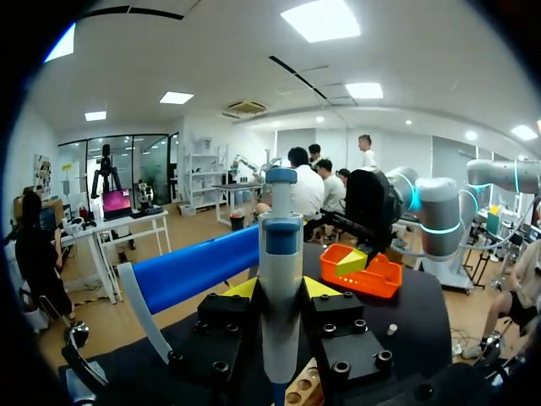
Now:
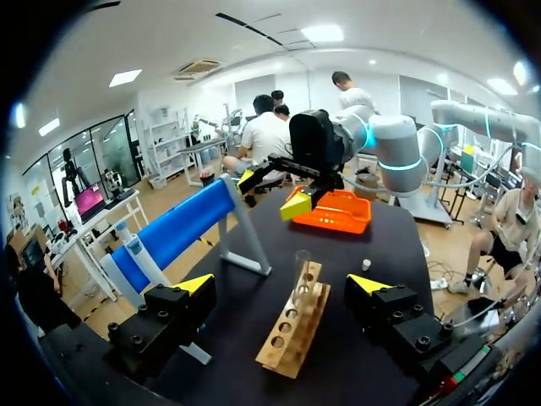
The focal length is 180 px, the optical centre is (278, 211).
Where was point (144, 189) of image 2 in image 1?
[173, 212]
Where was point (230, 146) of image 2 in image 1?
[265, 193]
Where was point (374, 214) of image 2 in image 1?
[404, 279]
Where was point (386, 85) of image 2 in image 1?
[419, 145]
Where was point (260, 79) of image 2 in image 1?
[302, 131]
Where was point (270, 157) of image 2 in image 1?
[322, 210]
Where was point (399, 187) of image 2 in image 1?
[437, 250]
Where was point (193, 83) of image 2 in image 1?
[239, 122]
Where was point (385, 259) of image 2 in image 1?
[410, 324]
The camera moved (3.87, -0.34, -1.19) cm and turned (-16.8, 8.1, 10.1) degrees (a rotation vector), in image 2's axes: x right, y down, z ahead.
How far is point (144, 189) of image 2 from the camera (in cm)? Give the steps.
Match in image 1: (173, 212)
Lens distortion: too large to triangulate
Depth by eye ≈ 356.2 cm
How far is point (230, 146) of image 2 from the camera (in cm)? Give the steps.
Match in image 1: (265, 193)
Lens distortion: small
Corrected for the turn = (265, 193) rotated by (16.8, -8.1, -10.1) degrees = (229, 141)
Shift in y = 141 − 146 = -5 px, too small to triangulate
Depth by eye ≈ 279.7 cm
